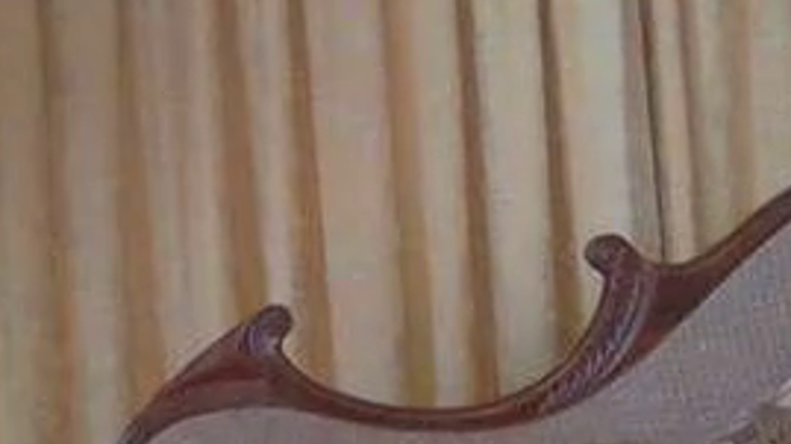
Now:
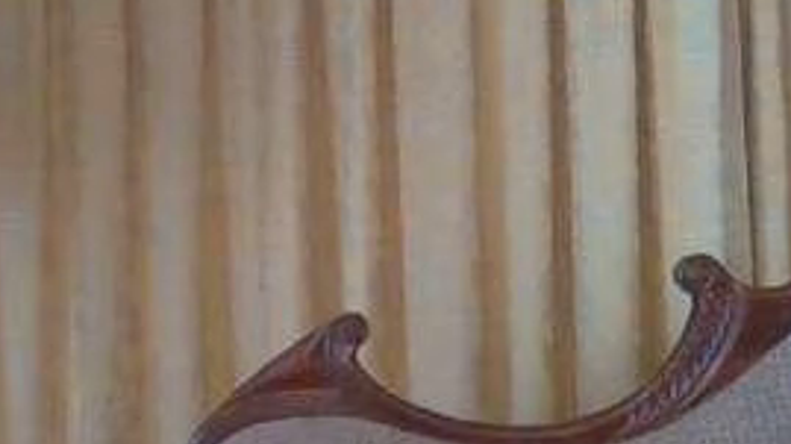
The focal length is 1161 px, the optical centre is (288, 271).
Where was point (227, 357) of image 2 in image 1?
[153, 354]
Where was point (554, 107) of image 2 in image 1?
[465, 96]
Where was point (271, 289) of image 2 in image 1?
[195, 285]
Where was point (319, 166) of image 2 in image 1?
[237, 161]
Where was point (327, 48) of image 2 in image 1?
[241, 45]
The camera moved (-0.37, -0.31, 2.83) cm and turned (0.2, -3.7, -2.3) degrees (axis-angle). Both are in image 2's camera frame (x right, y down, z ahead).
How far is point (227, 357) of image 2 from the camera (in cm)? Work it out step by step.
In image 1: (153, 354)
Lens distortion: small
With the camera's turn undone = (153, 354) rotated by (-0.2, 3.7, 2.3) degrees = (225, 354)
Shift in y = 354 - 357 = -3 px, too small to triangulate
Depth ≈ 241.1 cm
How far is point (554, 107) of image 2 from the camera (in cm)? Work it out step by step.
In image 1: (465, 96)
Lens distortion: small
With the camera's turn undone = (465, 96) rotated by (-0.2, 3.7, 2.3) degrees = (549, 107)
Shift in x = 549 - 554 = -5 px, too small to triangulate
Depth ≈ 232.7 cm
